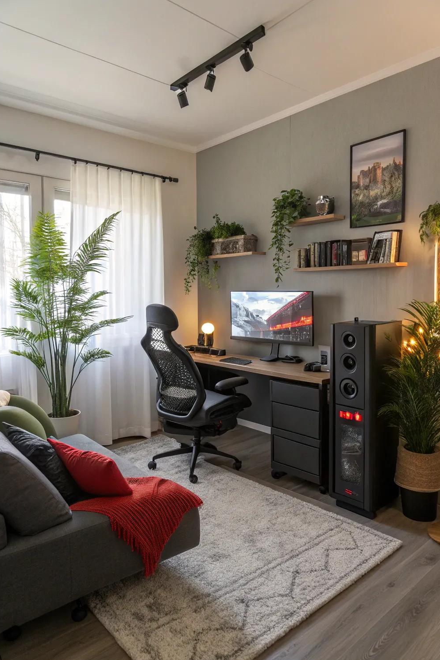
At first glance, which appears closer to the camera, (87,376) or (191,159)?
(87,376)

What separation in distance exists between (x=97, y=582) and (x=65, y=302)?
2.21m

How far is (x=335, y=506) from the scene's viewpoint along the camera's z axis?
2.82 metres

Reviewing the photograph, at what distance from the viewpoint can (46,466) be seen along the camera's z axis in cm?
194

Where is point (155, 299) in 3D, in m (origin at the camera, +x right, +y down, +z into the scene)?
(-0.61, -0.29, 4.36)

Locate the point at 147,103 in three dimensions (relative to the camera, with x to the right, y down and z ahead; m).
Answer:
(-0.57, -1.77, 3.63)

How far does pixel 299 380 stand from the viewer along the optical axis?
3.10 meters

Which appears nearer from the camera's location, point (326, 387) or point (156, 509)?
point (156, 509)

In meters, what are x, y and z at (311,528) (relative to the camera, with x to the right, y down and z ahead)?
(0.51, 1.10, 2.54)

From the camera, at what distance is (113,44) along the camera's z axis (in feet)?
9.04

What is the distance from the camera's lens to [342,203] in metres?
3.43

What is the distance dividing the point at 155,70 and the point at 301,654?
3.30m

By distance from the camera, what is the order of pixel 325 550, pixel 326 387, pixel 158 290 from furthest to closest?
1. pixel 158 290
2. pixel 326 387
3. pixel 325 550

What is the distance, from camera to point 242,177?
4258mm

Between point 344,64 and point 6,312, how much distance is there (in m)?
2.95

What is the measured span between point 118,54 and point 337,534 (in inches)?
122

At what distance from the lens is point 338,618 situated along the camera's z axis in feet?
6.10

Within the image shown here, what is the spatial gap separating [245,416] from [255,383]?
1.27ft

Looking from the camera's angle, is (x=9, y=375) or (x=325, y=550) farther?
(x=9, y=375)

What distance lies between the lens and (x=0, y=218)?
347cm

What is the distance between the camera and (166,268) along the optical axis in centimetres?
457

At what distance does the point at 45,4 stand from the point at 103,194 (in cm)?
169

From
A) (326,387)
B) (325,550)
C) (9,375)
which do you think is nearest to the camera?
(325,550)
